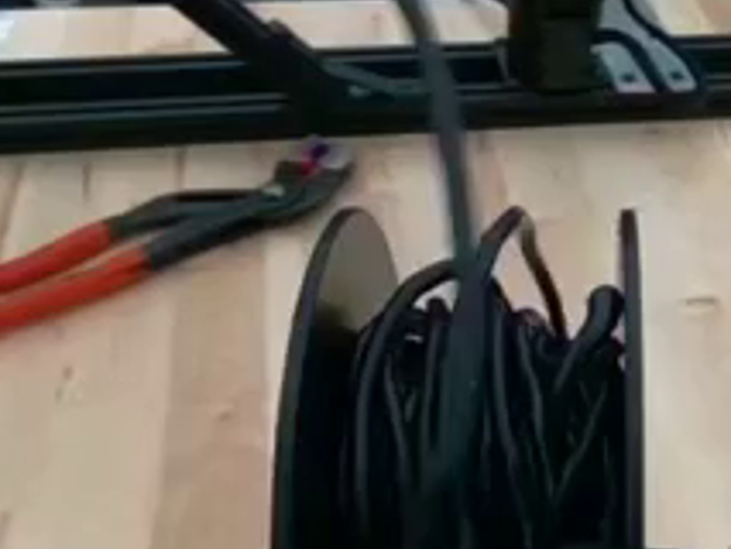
(1) distance from camera to pixel [592, 183]? I need it in centimeters.
Solution: 62.3 centimetres
(2) Measure how much further back pixel [585, 49] is relative to pixel [97, 506]. I need it in centimeters.
Solution: 20.7 centimetres
(3) How far off is pixel [159, 440] from whoever took this picture? I need it in centimeters.
Solution: 47.9 centimetres
(4) What depth does the camera see pixel [588, 506] at? I need it in centimeters.
Solution: 11.6 centimetres
(5) From the camera's point of view, is pixel [557, 361] more than 26 centimetres away? Answer yes or no.
Solution: no
(6) How distant is pixel [592, 183] from pixel [97, 506]? I need it in centimeters.
Solution: 32.2 centimetres
(7) Please report the distance between the lens and pixel [111, 461]. I need it in centimeters.
Solution: 47.2 centimetres
(8) If you measured straight from pixel [111, 461] to pixel [557, 361] with a ruler, what would you get? I need it in centimeters.
Solution: 37.6 centimetres
